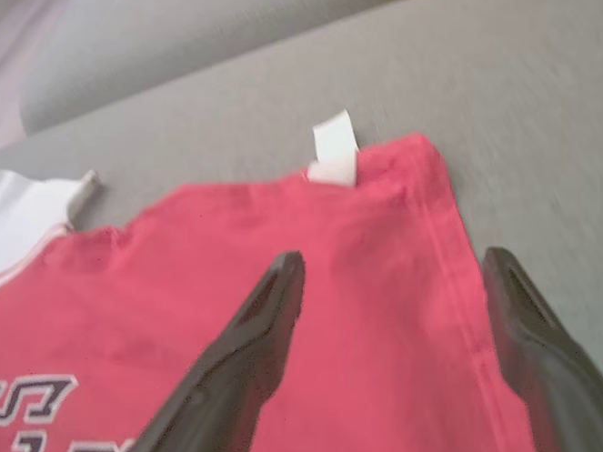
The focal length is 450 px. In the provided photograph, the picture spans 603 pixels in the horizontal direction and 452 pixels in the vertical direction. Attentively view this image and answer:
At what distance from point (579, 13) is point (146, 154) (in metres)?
0.33

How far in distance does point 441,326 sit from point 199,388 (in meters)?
0.14

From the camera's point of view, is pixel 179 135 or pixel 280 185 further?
pixel 179 135

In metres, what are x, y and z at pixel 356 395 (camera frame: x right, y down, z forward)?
(0.022, 0.070, 0.183)

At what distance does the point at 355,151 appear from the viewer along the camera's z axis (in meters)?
0.26

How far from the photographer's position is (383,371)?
0.18m

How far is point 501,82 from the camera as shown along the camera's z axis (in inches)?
10.22

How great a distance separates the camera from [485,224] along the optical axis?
0.21m

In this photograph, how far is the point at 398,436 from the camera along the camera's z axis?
0.552 ft

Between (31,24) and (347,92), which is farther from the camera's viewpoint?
(31,24)

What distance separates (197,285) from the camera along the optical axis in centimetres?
24.1

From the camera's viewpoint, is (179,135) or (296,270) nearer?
(296,270)

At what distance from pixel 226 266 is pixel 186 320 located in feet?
0.11

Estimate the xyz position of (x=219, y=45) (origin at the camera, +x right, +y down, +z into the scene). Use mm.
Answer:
(-100, -225, 587)

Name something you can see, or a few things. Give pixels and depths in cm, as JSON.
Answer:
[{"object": "jersey", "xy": [215, 292], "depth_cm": 23.6}]

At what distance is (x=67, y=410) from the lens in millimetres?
240

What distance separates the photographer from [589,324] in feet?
0.54

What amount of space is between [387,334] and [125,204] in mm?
217
